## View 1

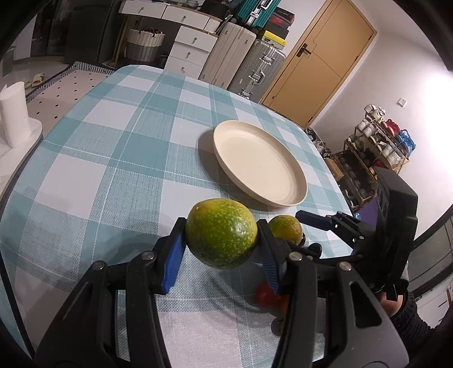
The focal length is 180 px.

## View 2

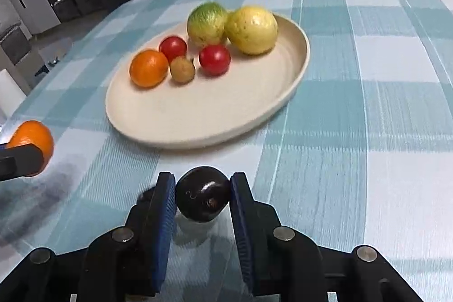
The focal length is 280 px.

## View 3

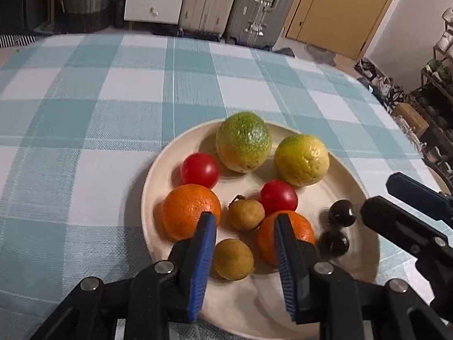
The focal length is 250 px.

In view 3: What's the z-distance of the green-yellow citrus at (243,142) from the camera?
Approximately 197 millimeters
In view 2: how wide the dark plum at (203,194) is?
Approximately 26 millimeters
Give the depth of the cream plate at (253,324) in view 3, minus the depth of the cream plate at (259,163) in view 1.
-184 millimeters
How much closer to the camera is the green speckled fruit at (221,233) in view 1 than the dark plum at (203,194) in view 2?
21 millimeters
